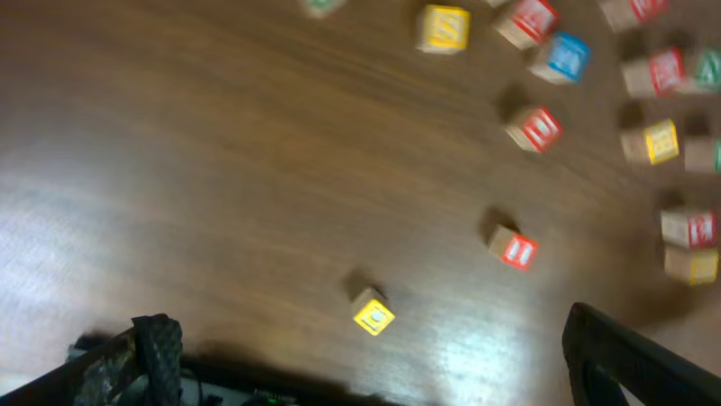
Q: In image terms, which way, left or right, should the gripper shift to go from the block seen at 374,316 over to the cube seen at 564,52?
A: Right
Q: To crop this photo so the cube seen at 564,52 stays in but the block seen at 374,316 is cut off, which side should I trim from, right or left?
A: Left
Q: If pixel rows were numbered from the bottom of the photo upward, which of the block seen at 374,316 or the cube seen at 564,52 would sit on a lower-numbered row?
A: The block
